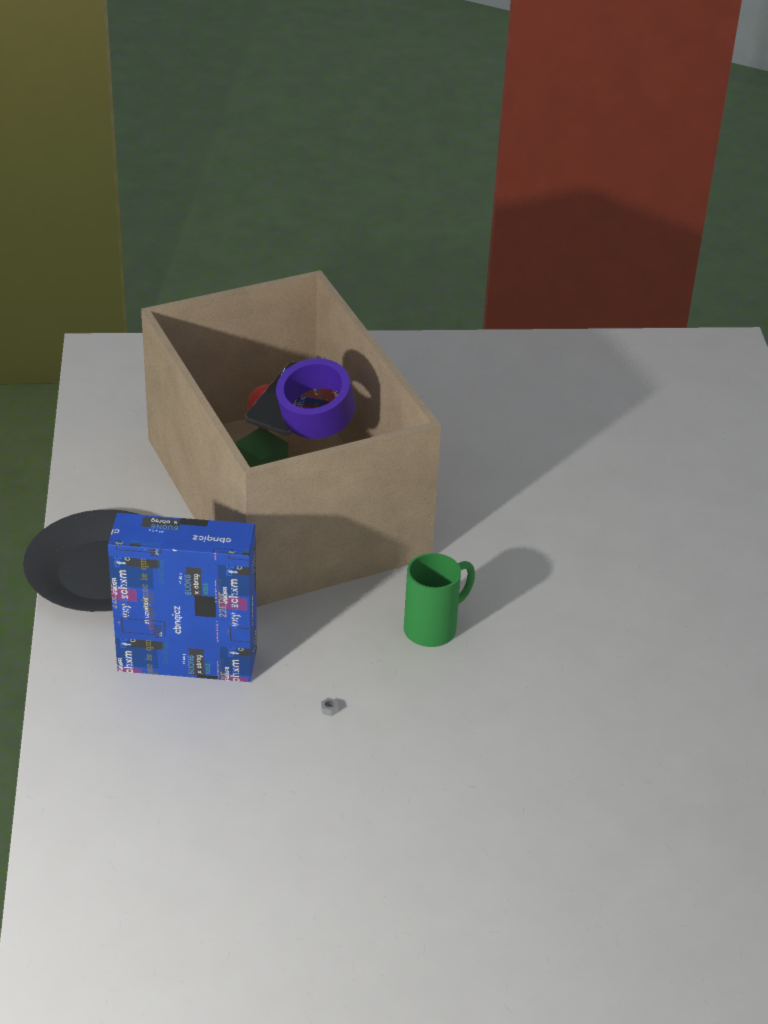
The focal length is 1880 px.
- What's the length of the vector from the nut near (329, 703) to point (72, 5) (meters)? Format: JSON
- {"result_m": 1.96}
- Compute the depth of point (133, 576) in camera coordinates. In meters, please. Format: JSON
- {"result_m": 2.19}
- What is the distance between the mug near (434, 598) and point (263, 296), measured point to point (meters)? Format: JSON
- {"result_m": 0.54}
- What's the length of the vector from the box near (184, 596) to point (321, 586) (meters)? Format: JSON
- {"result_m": 0.26}
